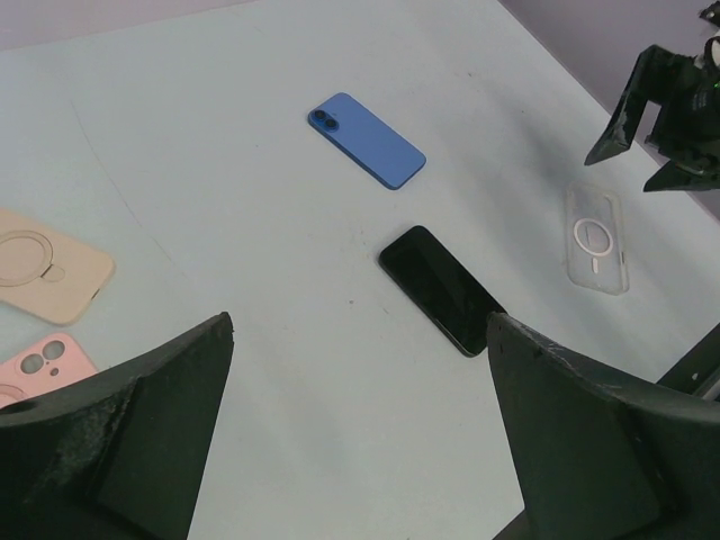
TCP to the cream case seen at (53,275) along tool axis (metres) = 0.168
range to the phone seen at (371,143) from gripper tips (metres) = 0.425
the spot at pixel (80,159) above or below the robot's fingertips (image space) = above
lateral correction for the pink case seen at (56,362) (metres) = left 0.252
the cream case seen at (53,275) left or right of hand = left
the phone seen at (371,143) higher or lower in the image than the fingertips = higher
